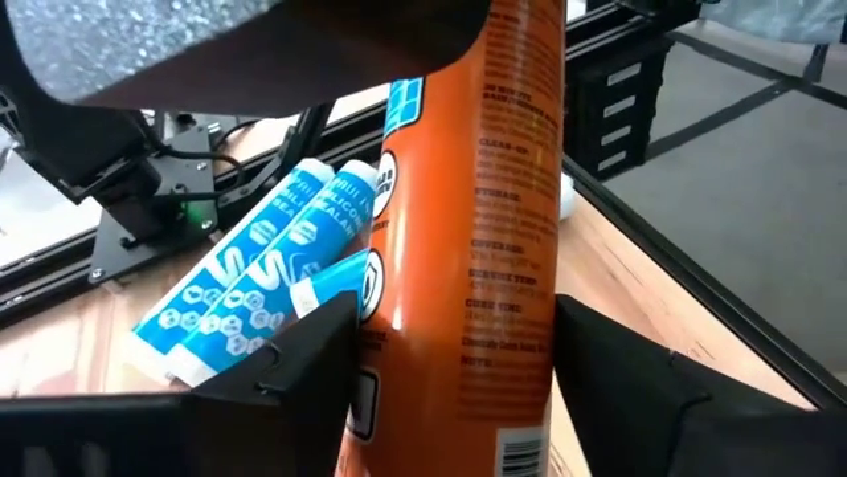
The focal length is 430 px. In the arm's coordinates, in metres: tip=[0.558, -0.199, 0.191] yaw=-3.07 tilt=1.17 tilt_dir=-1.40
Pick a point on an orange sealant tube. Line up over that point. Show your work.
Orange sealant tube: at (477, 225)
Going straight down, the gripper lands at: (465, 316)
Offset right in the picture ~ 0.008 m
Offset up in the picture ~ -0.001 m
Picture right, in the arm's axes = (cos(yaw), sin(yaw)) = (cos(-3.07), sin(-3.07)) = (-0.997, -0.072)
Picture up, in the arm's axes = (-sin(yaw), cos(yaw)) = (0.072, -0.997)
Move = offset right * picture right + offset up * picture up = 0.008 * (-0.997, -0.072) + (-0.001) * (0.072, -0.997) = (-0.008, 0.000) m
Goal = tip + move = (0.558, -0.199) + (-0.008, 0.000) = (0.550, -0.199) m
Length of the move = sqrt((-0.008)**2 + 0.000**2) = 0.008 m
Lined up to begin with (within 0.02 m)? 0.008 < 0.02, so yes
